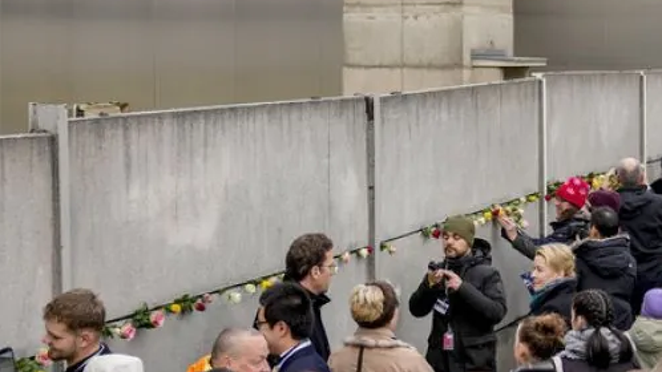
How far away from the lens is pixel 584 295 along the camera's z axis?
650 centimetres

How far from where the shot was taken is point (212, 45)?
28.3 metres

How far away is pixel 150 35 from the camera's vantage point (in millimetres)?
28888

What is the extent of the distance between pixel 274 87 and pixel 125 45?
368 cm

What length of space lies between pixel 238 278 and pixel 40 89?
75.4 feet

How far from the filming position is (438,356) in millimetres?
8413

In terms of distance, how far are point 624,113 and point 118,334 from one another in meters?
8.28

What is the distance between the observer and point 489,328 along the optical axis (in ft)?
26.9

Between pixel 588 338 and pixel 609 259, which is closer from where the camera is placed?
pixel 588 338

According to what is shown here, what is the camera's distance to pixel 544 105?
40.9 feet

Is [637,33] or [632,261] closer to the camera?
[632,261]

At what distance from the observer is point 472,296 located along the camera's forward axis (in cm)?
804

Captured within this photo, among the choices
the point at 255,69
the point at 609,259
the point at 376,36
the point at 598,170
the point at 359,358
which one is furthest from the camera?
the point at 255,69

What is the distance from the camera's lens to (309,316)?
677 cm

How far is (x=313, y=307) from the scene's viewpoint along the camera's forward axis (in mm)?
7401

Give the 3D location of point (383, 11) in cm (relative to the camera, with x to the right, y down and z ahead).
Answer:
(88, -294, 2305)

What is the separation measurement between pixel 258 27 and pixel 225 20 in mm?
783

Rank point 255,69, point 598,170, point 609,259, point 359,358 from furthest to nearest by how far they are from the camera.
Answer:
point 255,69, point 598,170, point 609,259, point 359,358

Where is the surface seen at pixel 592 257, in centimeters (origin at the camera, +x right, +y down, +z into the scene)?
(165, 45, 868)

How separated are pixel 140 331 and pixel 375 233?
2.57 m

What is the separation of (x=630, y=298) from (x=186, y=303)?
3154 mm

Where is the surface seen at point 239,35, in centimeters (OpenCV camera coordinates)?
(-184, -305, 2791)

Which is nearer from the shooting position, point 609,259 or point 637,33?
point 609,259
